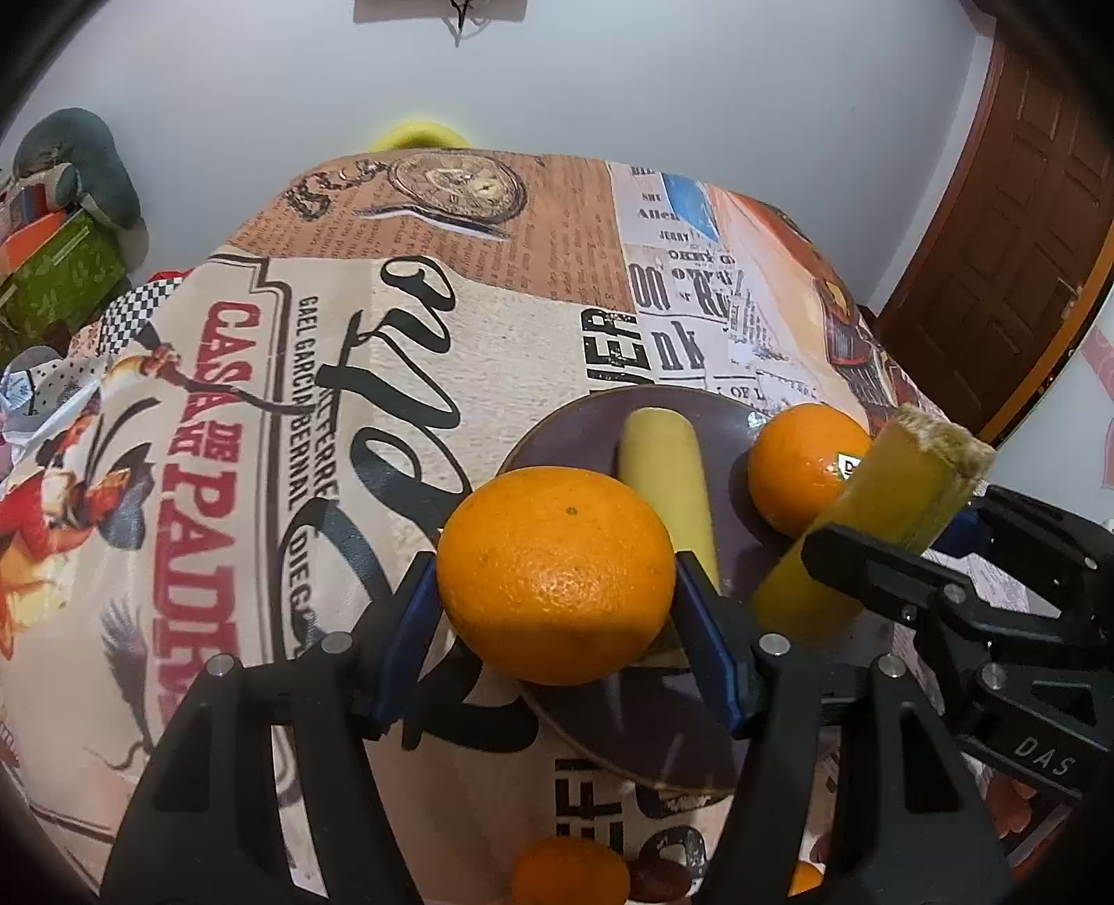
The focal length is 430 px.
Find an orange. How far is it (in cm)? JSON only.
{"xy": [555, 564], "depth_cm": 9.0}
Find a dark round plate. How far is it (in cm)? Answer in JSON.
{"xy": [644, 724], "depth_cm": 12.2}
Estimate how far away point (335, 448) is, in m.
0.166
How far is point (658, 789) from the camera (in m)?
0.101
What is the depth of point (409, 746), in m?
0.111
